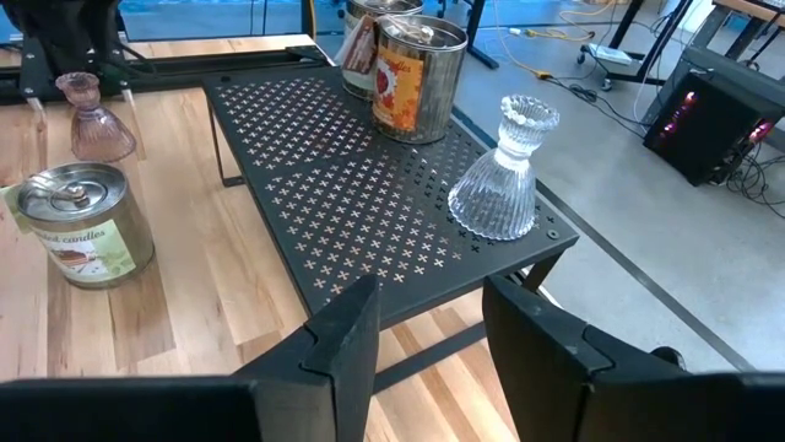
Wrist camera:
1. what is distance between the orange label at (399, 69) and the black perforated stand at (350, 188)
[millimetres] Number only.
106
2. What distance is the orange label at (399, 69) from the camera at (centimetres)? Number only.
32.3
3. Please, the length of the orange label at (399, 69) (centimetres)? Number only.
6.1
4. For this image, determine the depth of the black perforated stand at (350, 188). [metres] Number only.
0.309
